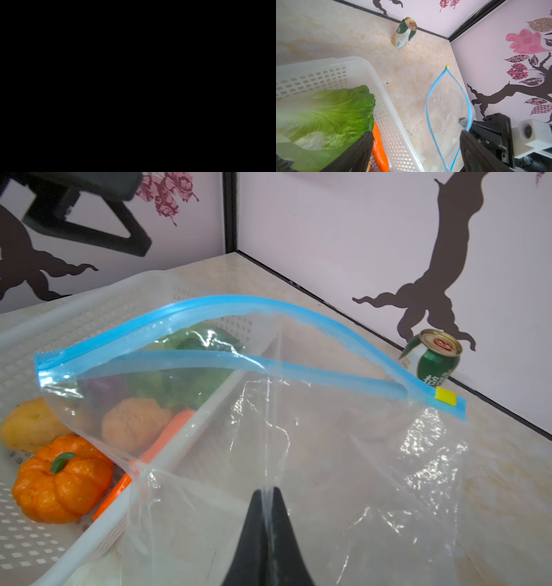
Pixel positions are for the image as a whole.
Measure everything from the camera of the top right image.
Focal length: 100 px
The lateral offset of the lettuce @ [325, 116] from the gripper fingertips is 149 mm left.
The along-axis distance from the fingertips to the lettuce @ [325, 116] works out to 60 mm.
